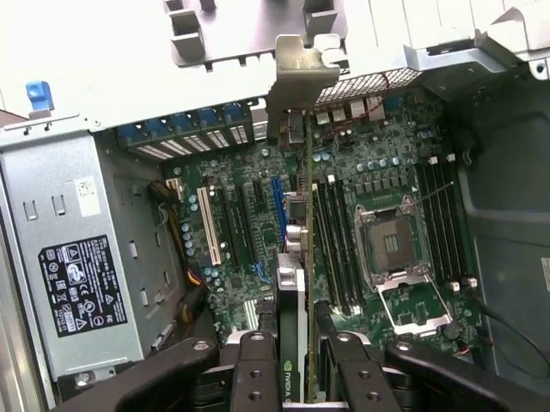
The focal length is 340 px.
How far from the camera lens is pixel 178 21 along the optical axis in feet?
1.16

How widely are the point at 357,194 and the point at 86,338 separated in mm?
291

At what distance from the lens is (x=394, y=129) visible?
38.2 centimetres

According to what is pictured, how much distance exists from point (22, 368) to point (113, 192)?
30.8cm

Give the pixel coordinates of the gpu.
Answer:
(296, 284)

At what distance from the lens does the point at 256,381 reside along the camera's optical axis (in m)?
0.09

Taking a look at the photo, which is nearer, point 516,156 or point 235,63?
point 516,156

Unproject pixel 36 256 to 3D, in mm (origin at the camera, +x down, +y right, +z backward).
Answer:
(32, -165, -233)

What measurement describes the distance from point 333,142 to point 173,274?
0.736 ft

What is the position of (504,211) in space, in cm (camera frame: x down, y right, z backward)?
(0.1, 22.6, -32.9)

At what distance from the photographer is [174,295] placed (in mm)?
335

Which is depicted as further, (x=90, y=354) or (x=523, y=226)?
(x=523, y=226)

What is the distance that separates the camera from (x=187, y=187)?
0.38m

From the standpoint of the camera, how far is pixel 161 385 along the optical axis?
8.9 centimetres

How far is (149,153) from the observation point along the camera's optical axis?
31.3cm

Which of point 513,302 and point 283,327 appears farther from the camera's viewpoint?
point 513,302

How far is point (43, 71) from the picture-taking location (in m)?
0.39

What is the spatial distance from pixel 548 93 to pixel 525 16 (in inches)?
2.29
